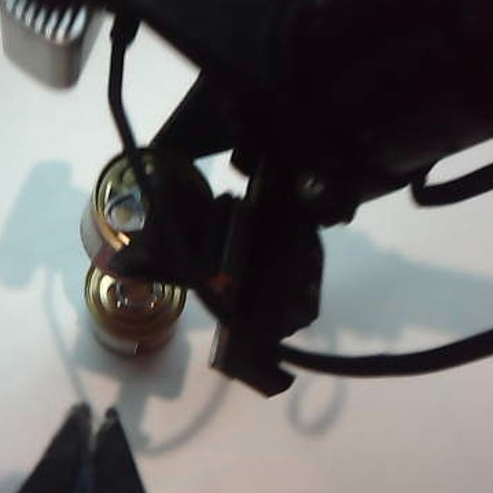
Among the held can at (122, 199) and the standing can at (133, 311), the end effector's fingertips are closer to the held can.
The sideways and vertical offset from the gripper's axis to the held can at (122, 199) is 0.006 m left and 0.053 m down.
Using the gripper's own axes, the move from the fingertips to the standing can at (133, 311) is 0.003 m left, 0.120 m down and 0.167 m forward.
